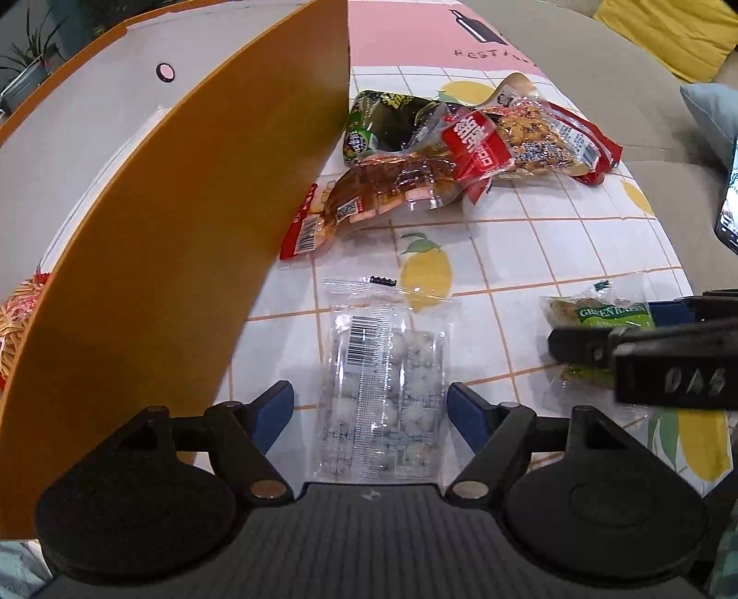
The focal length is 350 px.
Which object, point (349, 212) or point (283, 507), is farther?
point (349, 212)

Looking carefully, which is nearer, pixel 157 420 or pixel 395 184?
pixel 157 420

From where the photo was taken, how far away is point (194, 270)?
11.3 centimetres

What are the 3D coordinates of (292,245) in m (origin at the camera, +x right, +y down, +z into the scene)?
(-0.044, -0.036, 0.190)

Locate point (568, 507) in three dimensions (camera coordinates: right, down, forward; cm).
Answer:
(3.7, 3.7, 4.8)

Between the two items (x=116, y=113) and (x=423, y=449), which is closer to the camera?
(x=423, y=449)

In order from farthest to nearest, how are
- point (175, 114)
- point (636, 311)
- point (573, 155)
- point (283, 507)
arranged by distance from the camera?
point (573, 155), point (636, 311), point (175, 114), point (283, 507)

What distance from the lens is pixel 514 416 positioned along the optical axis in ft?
0.30

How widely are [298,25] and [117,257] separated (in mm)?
129

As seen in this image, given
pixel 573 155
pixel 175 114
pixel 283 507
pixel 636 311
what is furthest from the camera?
pixel 573 155

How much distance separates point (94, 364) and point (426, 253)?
0.17 meters

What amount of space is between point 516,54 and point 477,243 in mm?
338

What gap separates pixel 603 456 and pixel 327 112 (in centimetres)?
21.9

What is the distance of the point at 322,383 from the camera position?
0.539 feet

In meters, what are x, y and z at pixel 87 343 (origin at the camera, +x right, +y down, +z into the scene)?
(-0.074, 0.009, 0.068)

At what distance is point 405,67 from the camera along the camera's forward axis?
11.49 inches

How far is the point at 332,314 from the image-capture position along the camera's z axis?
179 millimetres

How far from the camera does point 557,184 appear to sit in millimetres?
228

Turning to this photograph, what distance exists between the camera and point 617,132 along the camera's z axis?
0.29 metres

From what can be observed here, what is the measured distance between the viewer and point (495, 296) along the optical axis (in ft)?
0.61

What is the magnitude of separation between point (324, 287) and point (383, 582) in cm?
15.8

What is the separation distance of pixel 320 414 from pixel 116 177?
0.421 ft

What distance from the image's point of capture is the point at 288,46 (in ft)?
0.38
